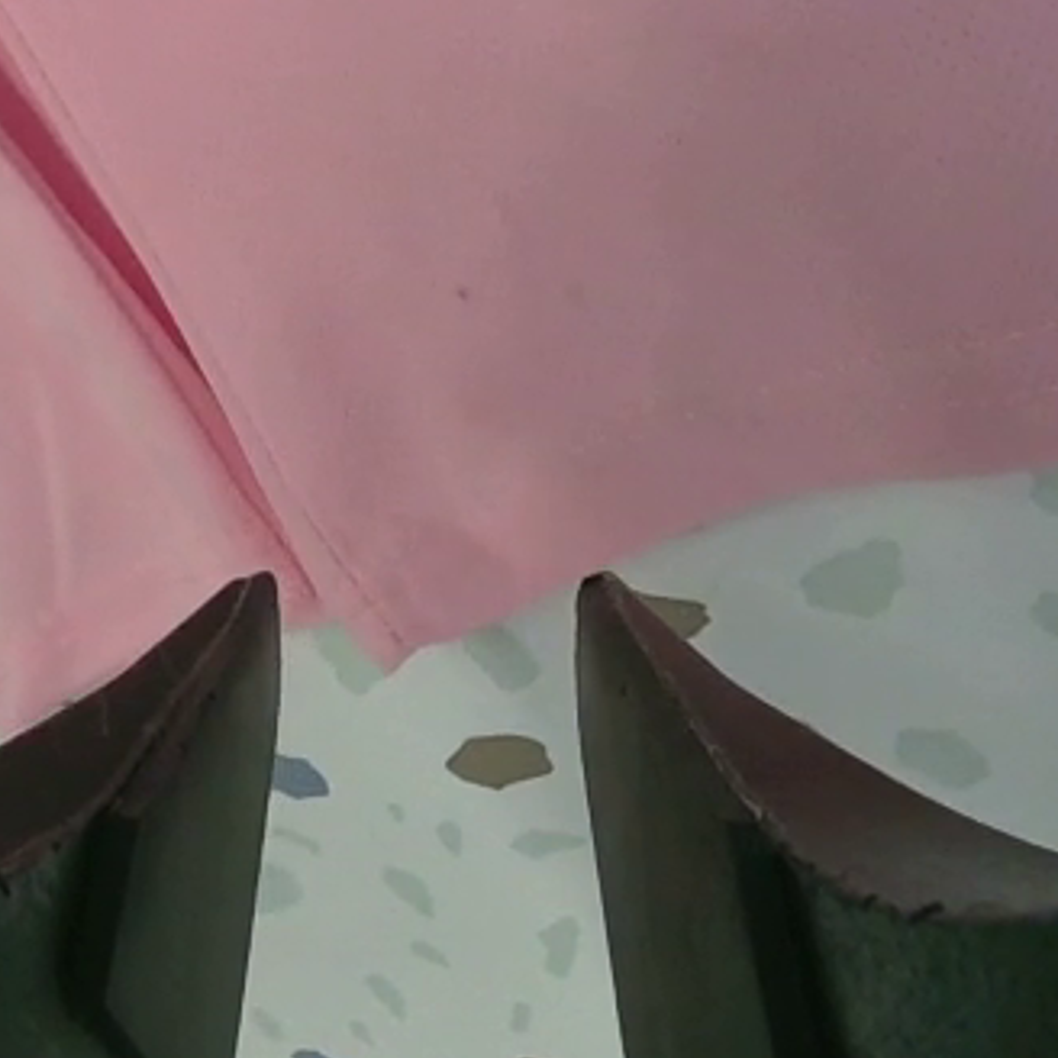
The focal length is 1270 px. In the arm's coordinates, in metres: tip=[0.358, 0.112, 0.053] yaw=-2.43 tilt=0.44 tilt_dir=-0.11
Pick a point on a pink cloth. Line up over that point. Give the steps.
Pink cloth: at (614, 88)
Where the gripper would land: (516, 427)
Gap right in the picture ≈ 0.011 m
Gap up in the picture ≈ 0.050 m
Picture right, in the arm's axes = (cos(yaw), sin(yaw)) = (cos(-2.43), sin(-2.43)) = (-0.757, -0.653)
Picture up, in the arm's axes = (-sin(yaw), cos(yaw)) = (0.653, -0.757)
Move = gap right × picture right + gap up × picture up = 0.011 × (-0.757, -0.653) + 0.050 × (0.653, -0.757) = (0.024, -0.045) m
Target = tip + move = (0.358, 0.112) + (0.024, -0.045) = (0.382, 0.067) m
Distance to move = √(0.024² + (-0.045)²) = 0.051 m
Lined up already (within 0.02 m)? 0.051 ≥ 0.02, so no
